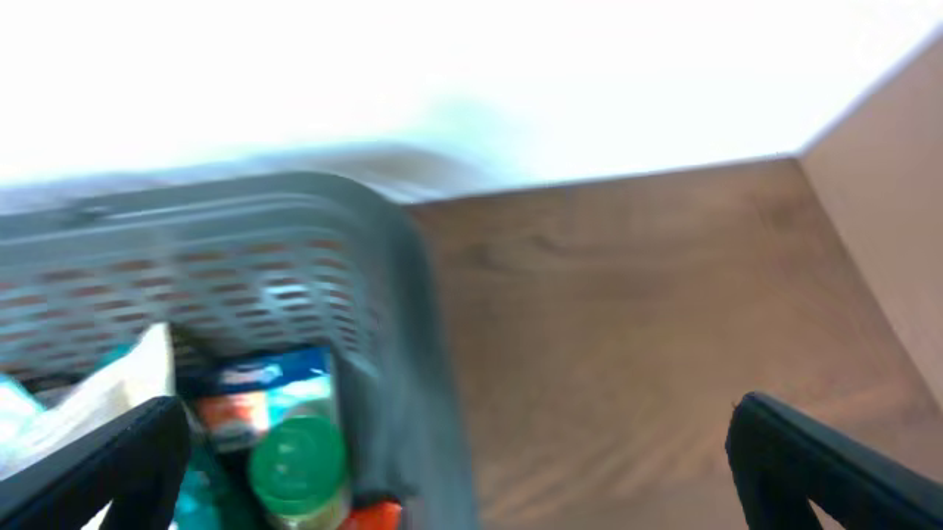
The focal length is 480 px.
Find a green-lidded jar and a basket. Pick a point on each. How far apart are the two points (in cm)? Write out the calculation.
Green-lidded jar: at (299, 455), depth: about 35.1 cm
Basket: at (273, 259), depth: about 29.7 cm
Difference across the image: about 14.4 cm
Depth difference = 35.1 - 29.7 = 5.4 cm
Distance = sqrt(difference across the image^2 + depth difference^2) = sqrt(14.4^2 + 5.4^2) = 15.4 cm
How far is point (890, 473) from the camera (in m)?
0.063
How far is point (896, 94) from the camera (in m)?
0.518
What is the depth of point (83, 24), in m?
0.302
